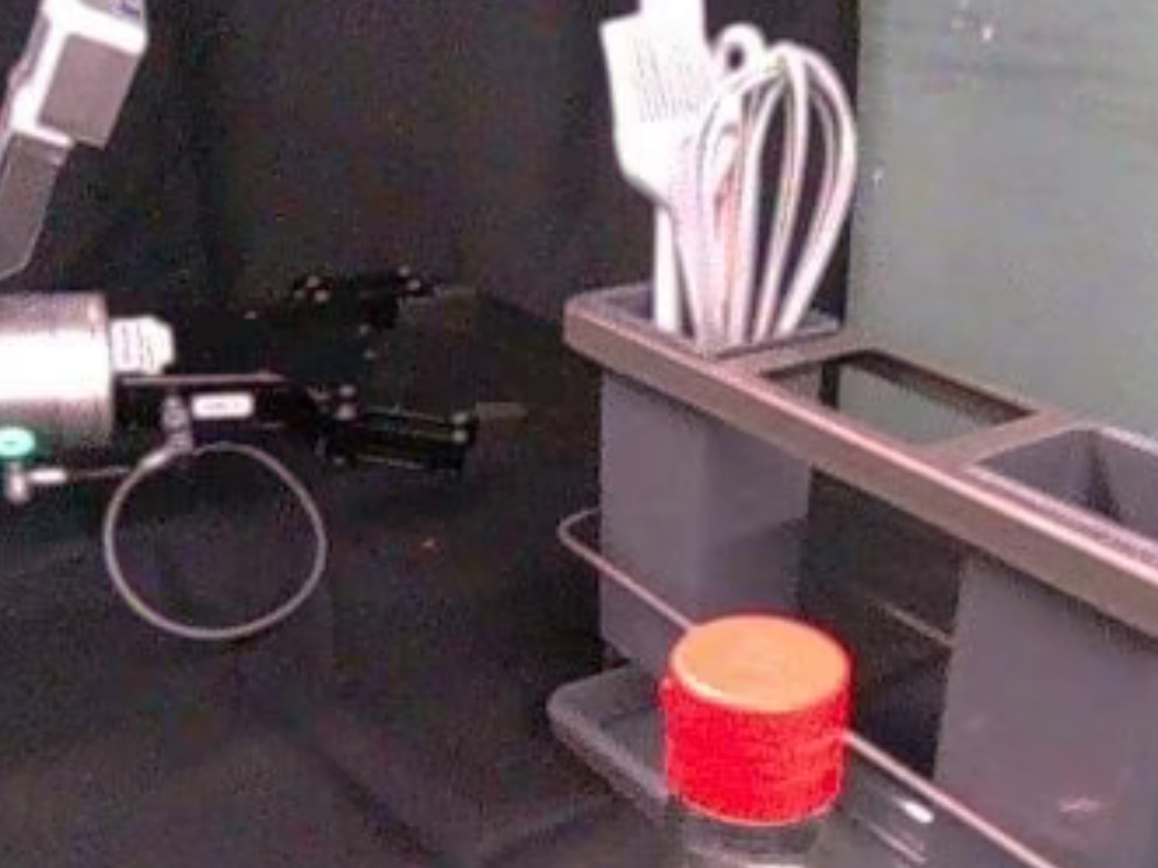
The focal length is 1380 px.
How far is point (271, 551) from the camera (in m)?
0.615
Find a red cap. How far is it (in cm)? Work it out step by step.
Pixel: (753, 680)
Edge pixels: (755, 617), (755, 820)
Apparent size = 820 - 617 = 203 px
Real size ≈ 3.5 cm
Depth = focal length × real size / apparent size = 1380 × 3.5 / 203 = 23.8 cm
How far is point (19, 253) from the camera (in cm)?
45.6
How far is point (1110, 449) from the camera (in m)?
0.336
